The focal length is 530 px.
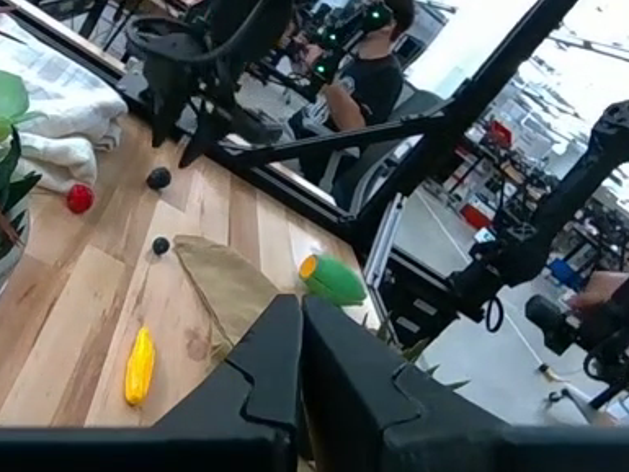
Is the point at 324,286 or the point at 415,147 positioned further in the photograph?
the point at 415,147

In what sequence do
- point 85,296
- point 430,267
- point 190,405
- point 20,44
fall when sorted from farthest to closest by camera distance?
point 430,267
point 20,44
point 85,296
point 190,405

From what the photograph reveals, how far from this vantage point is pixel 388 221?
82.2cm

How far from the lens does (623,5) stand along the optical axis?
3799 mm

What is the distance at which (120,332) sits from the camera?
0.366 meters

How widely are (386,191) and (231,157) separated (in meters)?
0.239

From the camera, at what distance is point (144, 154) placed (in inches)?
24.50

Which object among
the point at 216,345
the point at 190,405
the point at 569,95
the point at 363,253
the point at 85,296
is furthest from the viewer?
the point at 569,95

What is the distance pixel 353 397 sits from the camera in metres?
0.069

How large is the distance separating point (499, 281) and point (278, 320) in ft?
2.871

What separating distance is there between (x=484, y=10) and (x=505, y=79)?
337.4 centimetres

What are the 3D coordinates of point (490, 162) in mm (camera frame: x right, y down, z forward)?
(1419, -599, 4451)

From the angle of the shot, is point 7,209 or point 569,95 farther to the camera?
point 569,95

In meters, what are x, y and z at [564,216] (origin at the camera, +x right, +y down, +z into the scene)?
(0.368, -0.029, 0.823)

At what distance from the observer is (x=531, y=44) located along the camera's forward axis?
0.737 metres

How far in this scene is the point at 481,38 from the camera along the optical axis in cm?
379.6

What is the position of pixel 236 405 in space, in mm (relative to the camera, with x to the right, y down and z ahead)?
(-9, 20, 62)

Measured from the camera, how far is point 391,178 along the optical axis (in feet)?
2.659

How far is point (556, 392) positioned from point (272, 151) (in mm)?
3480

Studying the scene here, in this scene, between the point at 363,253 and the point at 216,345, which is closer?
the point at 216,345

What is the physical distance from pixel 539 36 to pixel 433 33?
336.2cm

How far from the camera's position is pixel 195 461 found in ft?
0.112

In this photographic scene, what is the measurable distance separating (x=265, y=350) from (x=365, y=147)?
756 mm
